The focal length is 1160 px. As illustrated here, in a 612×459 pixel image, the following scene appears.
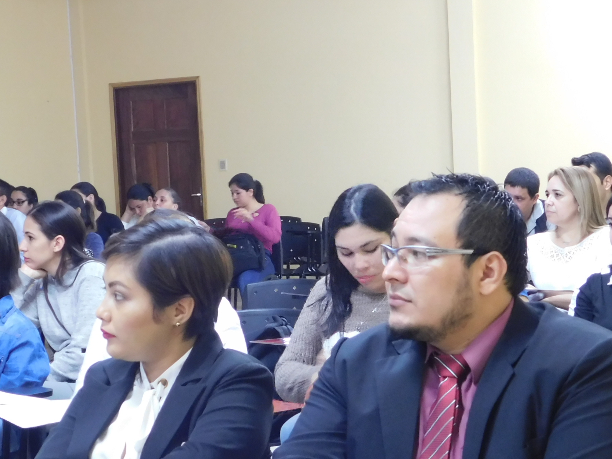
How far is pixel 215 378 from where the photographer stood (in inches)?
81.4

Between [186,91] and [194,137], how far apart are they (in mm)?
473

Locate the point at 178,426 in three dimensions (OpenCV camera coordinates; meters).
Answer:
(-0.23, 0.35, 2.03)

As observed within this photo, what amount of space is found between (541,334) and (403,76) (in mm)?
9195

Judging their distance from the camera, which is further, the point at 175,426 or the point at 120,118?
the point at 120,118

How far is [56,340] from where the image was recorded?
168 inches

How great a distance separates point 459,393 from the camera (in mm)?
1786

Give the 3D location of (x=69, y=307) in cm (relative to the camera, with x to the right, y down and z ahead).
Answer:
(-88, 29, 426)

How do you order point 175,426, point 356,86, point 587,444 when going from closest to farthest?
point 587,444, point 175,426, point 356,86

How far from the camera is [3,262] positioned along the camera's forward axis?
3.64 meters

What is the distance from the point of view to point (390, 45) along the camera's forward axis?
10817 millimetres

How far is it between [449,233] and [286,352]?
1804 millimetres

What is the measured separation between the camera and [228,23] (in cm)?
1146

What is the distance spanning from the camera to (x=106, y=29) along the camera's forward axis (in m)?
12.0

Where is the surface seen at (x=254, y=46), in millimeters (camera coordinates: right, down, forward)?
(-503, -1769, 11355)

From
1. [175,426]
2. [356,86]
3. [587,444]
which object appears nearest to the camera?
[587,444]

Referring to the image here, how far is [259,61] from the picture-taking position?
1135 centimetres

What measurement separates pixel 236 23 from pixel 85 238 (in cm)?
686

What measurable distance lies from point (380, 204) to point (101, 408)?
55.1 inches

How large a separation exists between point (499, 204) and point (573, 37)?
8.59m

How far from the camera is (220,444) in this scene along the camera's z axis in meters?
1.98

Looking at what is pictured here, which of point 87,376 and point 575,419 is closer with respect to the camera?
point 575,419
